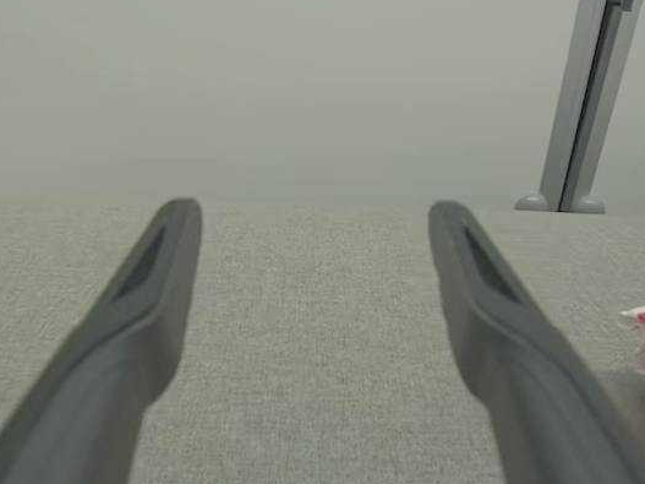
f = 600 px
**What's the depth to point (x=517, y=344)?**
7.6 centimeters.

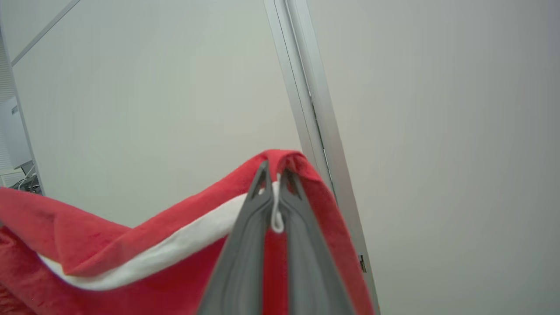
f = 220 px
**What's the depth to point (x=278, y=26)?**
37.9 centimeters.

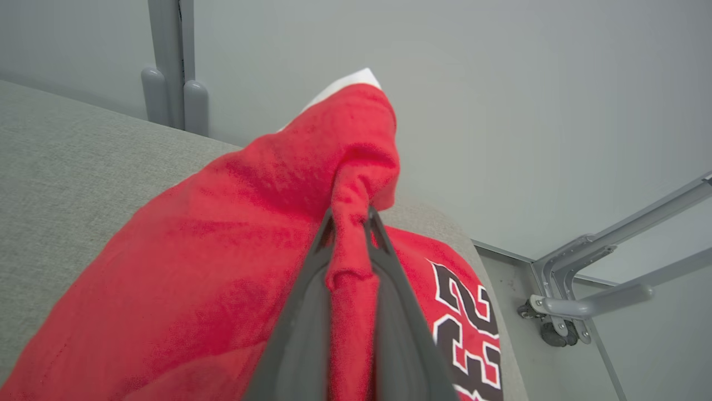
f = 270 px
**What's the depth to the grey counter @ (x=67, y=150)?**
18.8 centimeters.

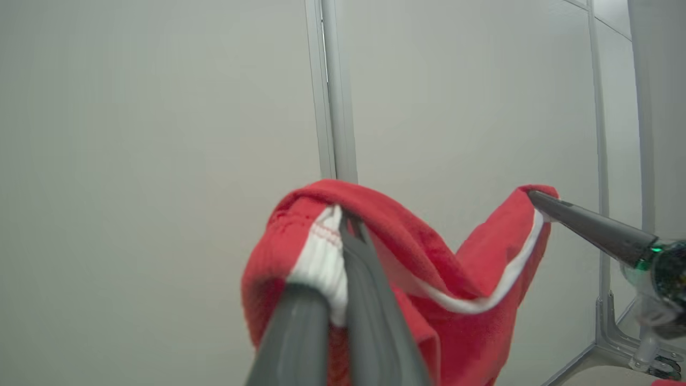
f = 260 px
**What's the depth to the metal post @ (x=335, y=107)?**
43.5 centimeters.

